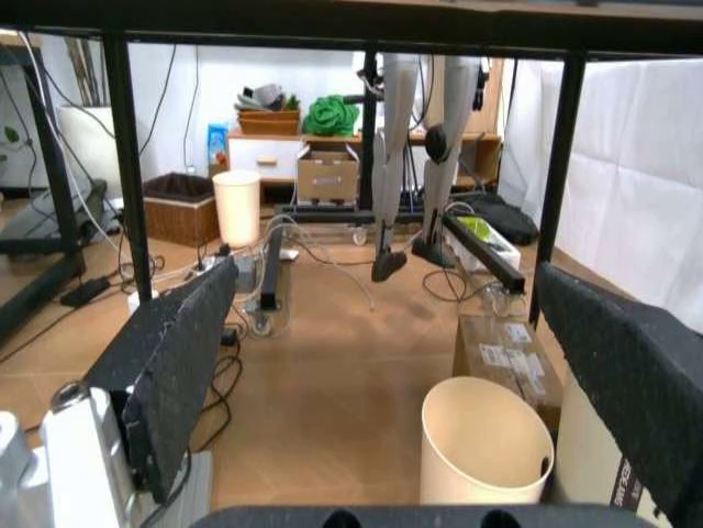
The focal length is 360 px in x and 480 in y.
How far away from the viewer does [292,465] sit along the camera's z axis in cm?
87.3

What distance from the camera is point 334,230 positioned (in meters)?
2.11

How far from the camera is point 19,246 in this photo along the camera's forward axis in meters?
1.52

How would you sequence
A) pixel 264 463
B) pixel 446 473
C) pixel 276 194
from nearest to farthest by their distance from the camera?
pixel 446 473, pixel 264 463, pixel 276 194

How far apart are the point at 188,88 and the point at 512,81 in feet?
6.87

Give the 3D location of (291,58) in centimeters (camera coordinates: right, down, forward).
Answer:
(-39.2, -103.2, 240.4)

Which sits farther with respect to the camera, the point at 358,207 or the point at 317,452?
the point at 358,207

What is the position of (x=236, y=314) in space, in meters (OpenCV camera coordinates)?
(-0.436, 0.149, 1.372)

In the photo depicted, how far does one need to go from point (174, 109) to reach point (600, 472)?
2.62 m

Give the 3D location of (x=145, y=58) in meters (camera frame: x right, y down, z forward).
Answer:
(-1.315, -0.980, 2.270)

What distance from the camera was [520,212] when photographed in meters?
2.21

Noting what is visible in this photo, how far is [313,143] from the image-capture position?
2.23 m

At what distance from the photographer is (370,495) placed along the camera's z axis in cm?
82.2

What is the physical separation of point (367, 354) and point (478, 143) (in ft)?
5.71

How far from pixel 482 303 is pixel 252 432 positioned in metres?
1.04

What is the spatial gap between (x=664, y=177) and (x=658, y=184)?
0.080ft

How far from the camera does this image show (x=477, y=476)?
75.3 cm

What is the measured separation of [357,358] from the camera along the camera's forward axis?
1214 mm

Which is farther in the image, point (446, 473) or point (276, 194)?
point (276, 194)

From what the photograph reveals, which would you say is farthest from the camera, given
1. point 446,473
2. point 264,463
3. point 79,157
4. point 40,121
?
point 79,157

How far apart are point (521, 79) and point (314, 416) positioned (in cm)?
198.3

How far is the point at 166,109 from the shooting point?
7.760 feet
